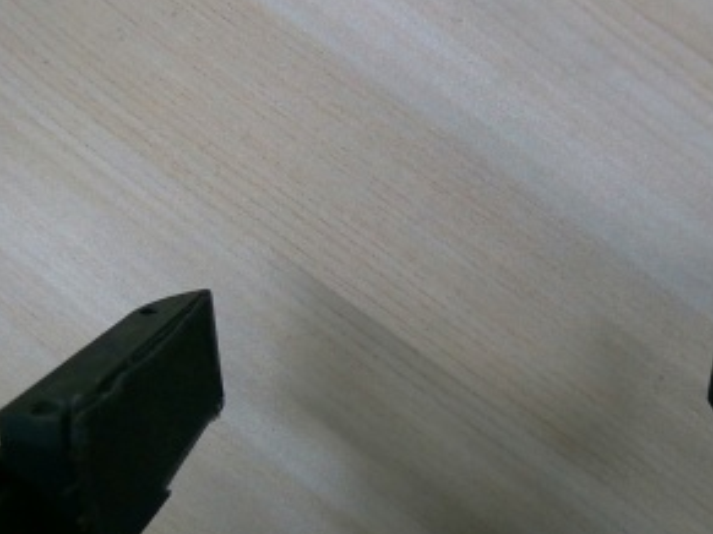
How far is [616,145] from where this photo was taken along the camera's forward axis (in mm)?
115

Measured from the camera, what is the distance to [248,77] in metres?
0.127

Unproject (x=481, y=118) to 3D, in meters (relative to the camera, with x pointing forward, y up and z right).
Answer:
(0.120, 0.034, 0.029)

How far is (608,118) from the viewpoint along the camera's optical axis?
0.116 m

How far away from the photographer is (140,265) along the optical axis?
127mm

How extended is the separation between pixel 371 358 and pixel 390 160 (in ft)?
0.148

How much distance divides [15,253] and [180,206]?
0.129 feet

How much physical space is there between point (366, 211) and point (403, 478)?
0.060 meters

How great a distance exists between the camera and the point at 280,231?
124 millimetres

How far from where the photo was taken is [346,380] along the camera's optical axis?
0.119m

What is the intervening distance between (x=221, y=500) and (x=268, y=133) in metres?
0.083

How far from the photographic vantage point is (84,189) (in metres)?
0.130

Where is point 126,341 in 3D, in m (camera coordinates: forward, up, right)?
(0.073, -0.010, -0.030)

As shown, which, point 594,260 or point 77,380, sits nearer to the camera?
point 77,380

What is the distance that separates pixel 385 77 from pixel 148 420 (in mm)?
88

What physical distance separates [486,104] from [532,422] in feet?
0.238

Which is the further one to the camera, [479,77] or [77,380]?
[479,77]

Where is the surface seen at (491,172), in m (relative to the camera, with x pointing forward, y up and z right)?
(0.118, 0.021, 0.031)

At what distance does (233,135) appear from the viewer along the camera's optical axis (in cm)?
12.6

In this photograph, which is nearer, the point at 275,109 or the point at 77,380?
the point at 77,380

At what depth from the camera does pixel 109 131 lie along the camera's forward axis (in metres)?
0.130
